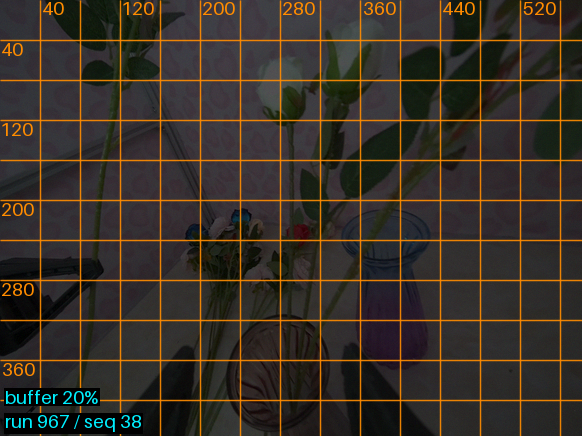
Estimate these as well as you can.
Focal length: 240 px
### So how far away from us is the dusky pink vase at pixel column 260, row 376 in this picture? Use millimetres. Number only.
248

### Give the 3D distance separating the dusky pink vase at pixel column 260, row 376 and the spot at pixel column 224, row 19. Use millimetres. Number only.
689

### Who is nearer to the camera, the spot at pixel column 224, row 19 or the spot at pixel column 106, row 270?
spot at pixel column 224, row 19

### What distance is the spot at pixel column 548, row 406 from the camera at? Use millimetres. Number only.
333

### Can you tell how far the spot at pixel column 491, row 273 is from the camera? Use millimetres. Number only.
496

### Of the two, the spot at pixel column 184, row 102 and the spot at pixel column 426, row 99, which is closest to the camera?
spot at pixel column 426, row 99

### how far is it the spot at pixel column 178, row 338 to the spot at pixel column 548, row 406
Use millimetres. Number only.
610

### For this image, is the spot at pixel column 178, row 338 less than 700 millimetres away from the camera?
yes

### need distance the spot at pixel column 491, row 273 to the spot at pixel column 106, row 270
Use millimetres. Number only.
928

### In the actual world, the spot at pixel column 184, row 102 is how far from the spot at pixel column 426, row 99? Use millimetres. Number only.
783

